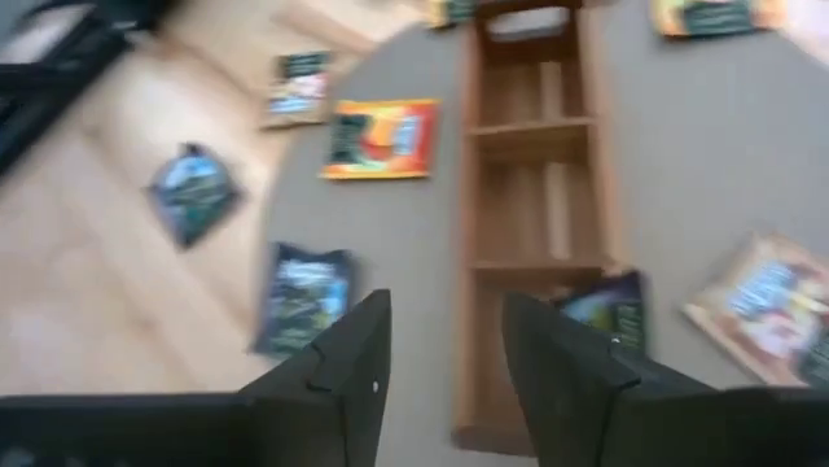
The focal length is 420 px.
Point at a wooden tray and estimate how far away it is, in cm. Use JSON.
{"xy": [539, 240], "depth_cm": 24.2}
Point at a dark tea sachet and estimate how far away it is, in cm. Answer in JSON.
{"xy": [308, 283], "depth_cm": 27.3}
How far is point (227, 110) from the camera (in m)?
0.366
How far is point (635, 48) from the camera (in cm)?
27.8
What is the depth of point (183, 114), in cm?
38.1
